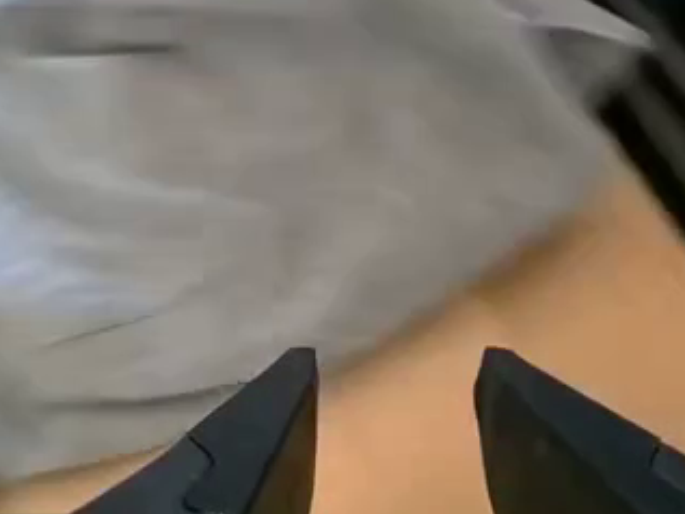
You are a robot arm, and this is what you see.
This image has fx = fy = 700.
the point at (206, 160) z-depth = 18.9 centimetres
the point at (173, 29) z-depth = 19.5 centimetres
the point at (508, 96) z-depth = 18.1 centimetres
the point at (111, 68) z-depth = 20.1 centimetres
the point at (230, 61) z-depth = 19.2 centimetres
